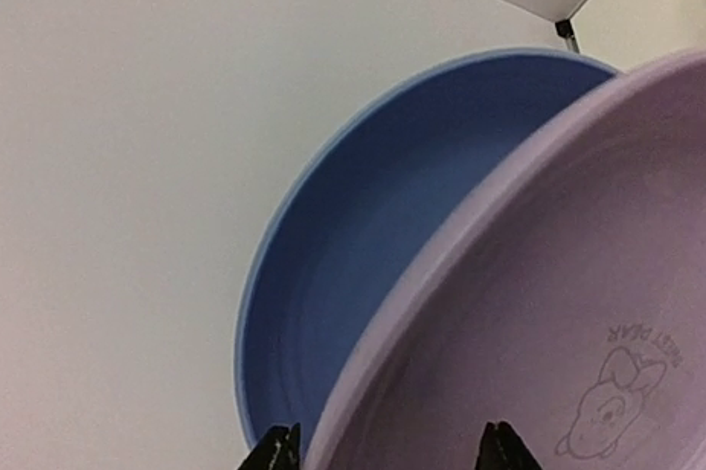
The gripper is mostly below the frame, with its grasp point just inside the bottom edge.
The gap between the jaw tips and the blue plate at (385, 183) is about 79 millimetres.
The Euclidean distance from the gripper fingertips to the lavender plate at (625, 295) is 74 millimetres.
